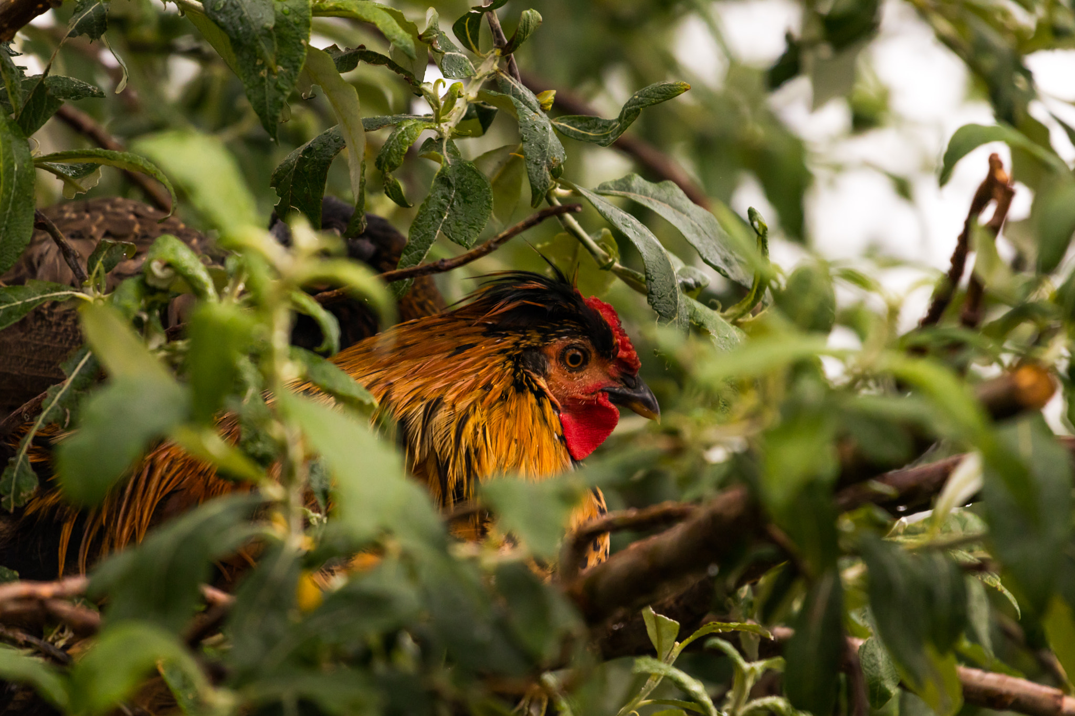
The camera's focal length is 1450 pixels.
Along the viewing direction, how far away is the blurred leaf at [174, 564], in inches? 16.2 inches
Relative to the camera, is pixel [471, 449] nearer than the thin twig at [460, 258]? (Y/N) N
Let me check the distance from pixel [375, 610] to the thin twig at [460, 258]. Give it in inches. 6.8 inches
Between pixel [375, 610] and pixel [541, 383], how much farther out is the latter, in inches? 14.1 inches
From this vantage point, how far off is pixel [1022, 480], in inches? 15.7 inches
